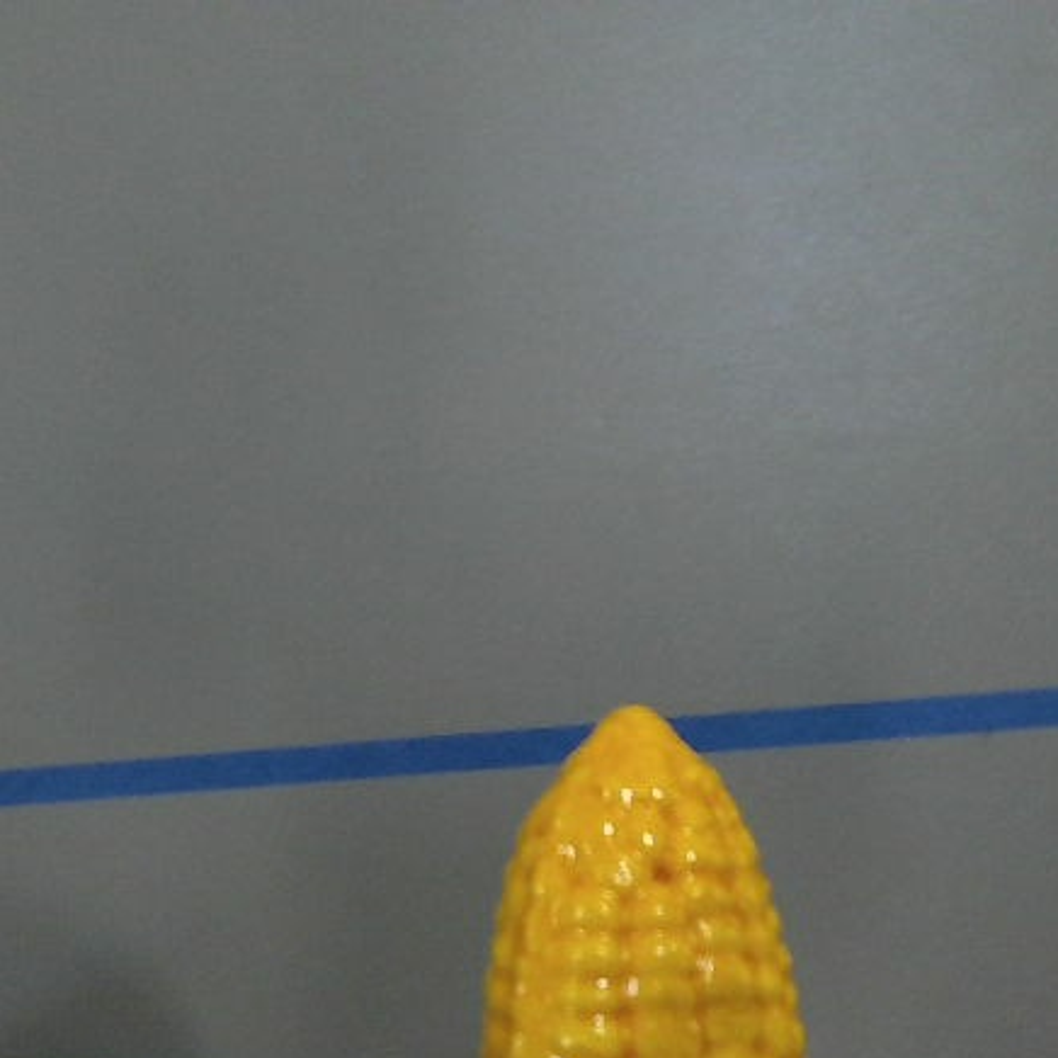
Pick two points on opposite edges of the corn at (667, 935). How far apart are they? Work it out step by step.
Real size ≈ 3.6 cm
Endpoints: (496, 935), (780, 935)
Size in pixels = 780 − 496 = 284 px
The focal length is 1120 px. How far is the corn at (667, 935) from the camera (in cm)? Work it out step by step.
Distance from the camera = focal length × real size ÷ size in pixels = 1120 × 3.6 ÷ 284 = 14.2 cm
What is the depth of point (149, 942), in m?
0.29
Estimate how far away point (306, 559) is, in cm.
31.1
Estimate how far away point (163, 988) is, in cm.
29.1
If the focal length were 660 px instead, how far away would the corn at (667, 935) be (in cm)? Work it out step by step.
Distance from the camera = focal length × real size ÷ size in pixels = 660 × 3.6 ÷ 284 = 8.4 cm
